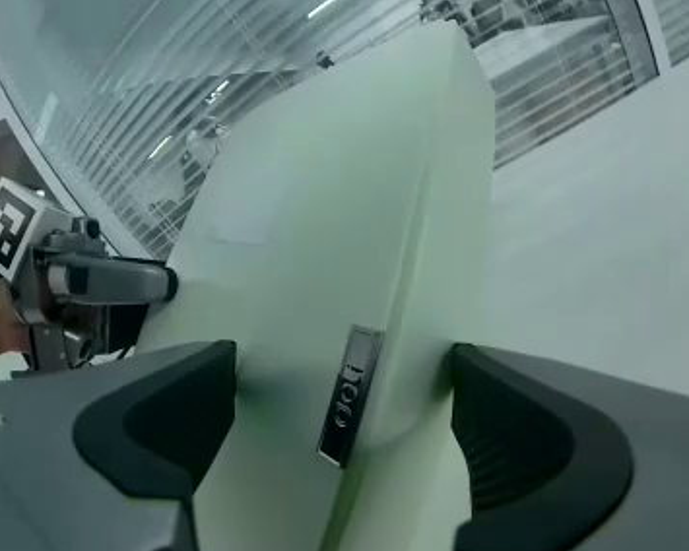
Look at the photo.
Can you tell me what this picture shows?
A close-up from a gripper's camera shows a pale green object with a dark label between two black-padded jaws, with window blinds and another gripper-like device behind it.
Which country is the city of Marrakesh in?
Marrakesh is in Morocco.
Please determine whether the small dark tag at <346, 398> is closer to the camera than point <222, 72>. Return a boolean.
true
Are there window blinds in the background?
Yes, there are.
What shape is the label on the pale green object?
The label is a narrow rectangle.
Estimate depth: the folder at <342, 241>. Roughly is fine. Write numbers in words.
nine centimetres
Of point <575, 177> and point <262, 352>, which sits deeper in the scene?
point <575, 177>
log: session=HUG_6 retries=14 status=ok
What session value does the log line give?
The session value is HUG_6.
